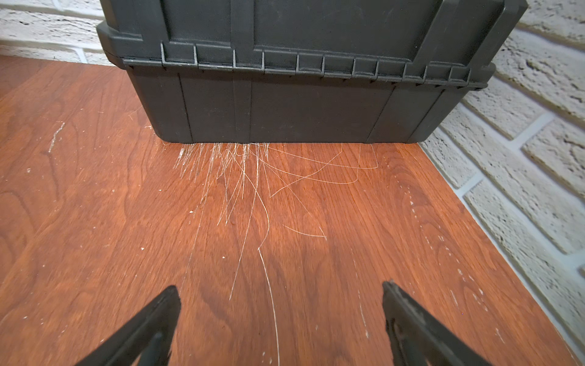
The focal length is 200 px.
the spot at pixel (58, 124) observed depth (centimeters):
24.9
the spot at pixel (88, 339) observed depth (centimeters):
13.1
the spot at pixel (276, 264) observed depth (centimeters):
17.5
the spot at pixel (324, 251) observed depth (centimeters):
18.7
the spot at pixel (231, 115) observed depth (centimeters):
22.8
